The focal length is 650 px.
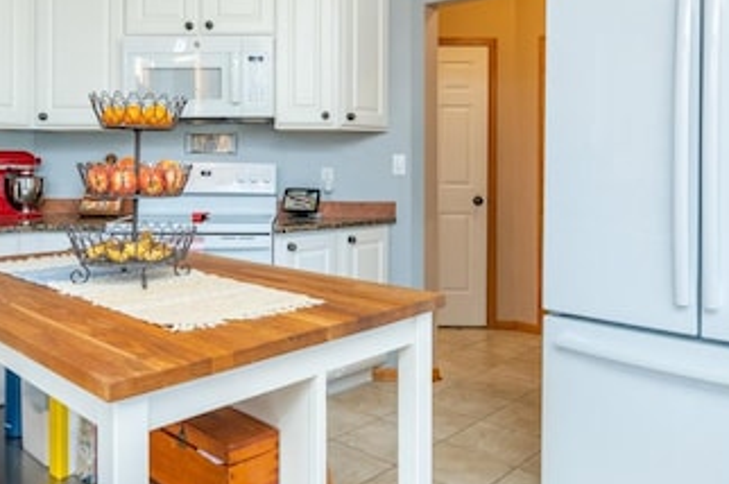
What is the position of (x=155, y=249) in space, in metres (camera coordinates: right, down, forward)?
(-0.50, 0.02, 1.48)

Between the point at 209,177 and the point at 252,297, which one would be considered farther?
the point at 209,177

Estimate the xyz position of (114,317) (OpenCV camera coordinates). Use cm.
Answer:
(-47, 14, 118)

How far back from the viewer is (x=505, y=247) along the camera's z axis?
4.99 m

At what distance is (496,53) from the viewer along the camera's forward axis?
4.84m

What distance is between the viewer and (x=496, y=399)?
3552 millimetres

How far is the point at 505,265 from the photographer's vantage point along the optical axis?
5.00 metres

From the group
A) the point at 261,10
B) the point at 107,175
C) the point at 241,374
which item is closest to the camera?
the point at 241,374

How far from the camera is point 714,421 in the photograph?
6.58ft

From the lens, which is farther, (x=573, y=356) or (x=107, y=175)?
(x=573, y=356)

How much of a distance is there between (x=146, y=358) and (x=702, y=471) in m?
1.73

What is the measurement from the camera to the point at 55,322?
1134 mm

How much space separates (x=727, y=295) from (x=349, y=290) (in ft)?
3.59

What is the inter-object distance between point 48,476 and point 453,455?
5.99 feet

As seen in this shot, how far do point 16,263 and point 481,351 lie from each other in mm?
3256

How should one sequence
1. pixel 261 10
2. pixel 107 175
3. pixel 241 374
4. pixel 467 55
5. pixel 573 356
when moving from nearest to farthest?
pixel 241 374 < pixel 107 175 < pixel 573 356 < pixel 261 10 < pixel 467 55

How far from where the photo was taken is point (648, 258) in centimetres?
204

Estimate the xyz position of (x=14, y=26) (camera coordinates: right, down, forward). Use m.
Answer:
(-1.77, -1.09, 3.00)

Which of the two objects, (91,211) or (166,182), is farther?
(91,211)

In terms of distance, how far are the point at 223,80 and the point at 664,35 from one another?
207cm

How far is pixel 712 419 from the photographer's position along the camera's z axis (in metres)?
2.01

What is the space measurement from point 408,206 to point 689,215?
1907 millimetres

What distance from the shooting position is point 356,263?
341cm
